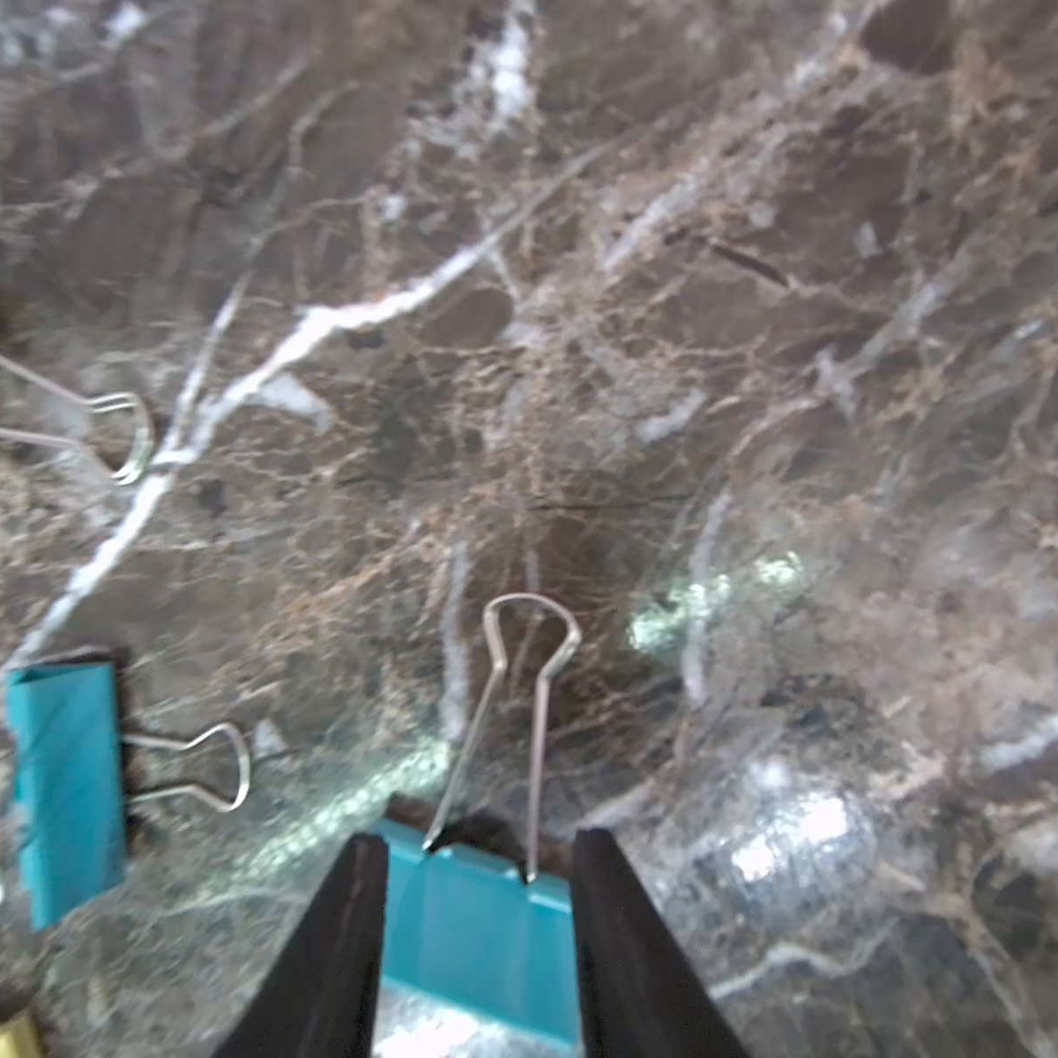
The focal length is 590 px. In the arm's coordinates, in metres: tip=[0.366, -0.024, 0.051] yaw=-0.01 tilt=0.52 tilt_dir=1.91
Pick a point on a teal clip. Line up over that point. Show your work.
Teal clip: at (476, 927)
Where the gripper would land: (506, 775)
Offset right in the picture: about -0.005 m
Offset up in the picture: about -0.025 m
Picture right, in the arm's axes = (cos(yaw), sin(yaw)) = (cos(-0.01), sin(-0.01)) = (1.000, -0.010)
Picture up, in the arm's axes = (-sin(yaw), cos(yaw)) = (0.010, 1.000)
Move = offset right * picture right + offset up * picture up = -0.005 * (1.000, -0.010) + (-0.025) * (0.010, 1.000) = (-0.005, -0.025) m
New position = tip + move = (0.366, -0.024) + (-0.005, -0.025) = (0.361, -0.049) m
Distance to move = sqrt((-0.005)^2 + (-0.025)^2) = 0.025 m
Already lined up (within 0.02 m)? 0.025 >= 0.02, so no
